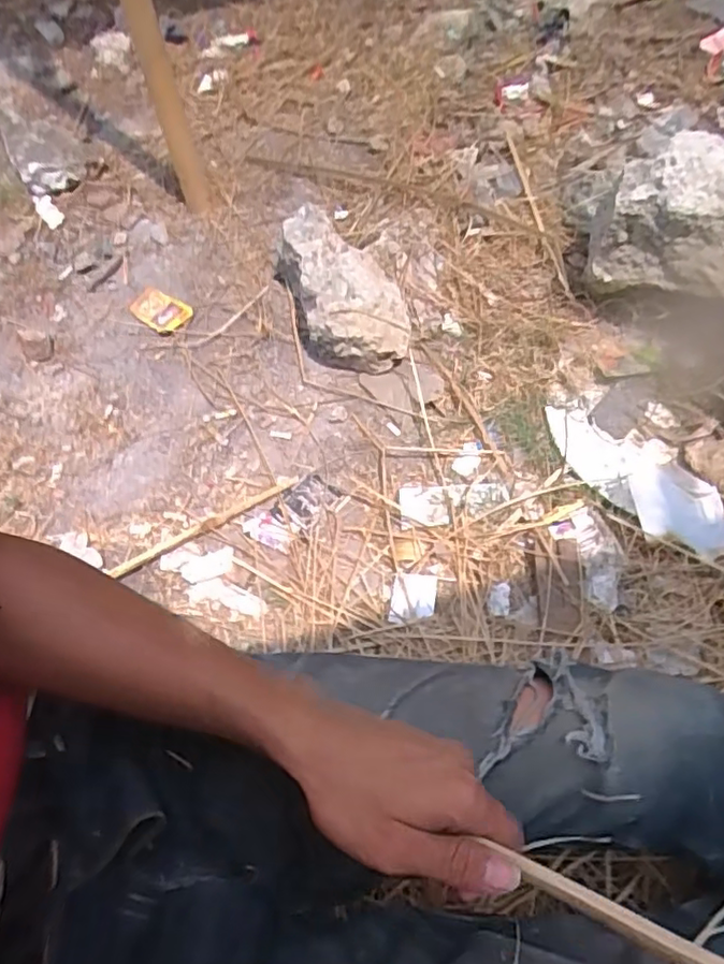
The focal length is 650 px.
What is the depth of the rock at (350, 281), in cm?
105.0
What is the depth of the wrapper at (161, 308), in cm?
109.4
